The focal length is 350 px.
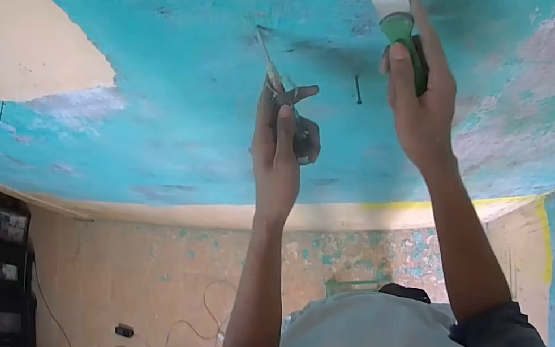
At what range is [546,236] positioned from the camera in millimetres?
1205

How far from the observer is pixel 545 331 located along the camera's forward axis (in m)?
1.132

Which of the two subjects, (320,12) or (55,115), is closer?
(320,12)

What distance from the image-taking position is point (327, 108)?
0.569 metres

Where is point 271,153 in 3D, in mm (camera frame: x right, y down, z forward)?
(-7, -22, 382)

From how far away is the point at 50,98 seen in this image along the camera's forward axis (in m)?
0.573

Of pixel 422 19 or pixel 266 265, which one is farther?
pixel 266 265

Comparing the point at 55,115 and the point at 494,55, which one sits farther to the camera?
the point at 55,115

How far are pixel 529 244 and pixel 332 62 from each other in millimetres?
1592

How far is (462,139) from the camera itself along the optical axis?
2.265ft

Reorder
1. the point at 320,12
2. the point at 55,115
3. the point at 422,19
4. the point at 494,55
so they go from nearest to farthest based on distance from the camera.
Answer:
1. the point at 422,19
2. the point at 320,12
3. the point at 494,55
4. the point at 55,115

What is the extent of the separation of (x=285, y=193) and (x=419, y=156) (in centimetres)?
14.8

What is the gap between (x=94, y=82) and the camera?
520 millimetres

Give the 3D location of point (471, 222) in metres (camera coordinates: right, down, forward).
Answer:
(0.217, 0.061, 0.348)

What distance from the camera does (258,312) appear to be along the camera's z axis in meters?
0.413

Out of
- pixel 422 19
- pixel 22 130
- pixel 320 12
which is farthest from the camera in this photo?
pixel 22 130

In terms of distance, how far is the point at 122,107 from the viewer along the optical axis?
0.602 m

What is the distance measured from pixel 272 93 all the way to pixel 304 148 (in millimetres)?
76

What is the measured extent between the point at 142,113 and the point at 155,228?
5.977 feet

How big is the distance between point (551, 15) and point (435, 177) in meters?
0.257

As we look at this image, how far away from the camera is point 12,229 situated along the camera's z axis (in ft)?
7.396

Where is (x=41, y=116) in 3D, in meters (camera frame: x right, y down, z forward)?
(-0.536, -0.110, 0.647)

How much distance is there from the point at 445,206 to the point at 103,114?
0.625 metres
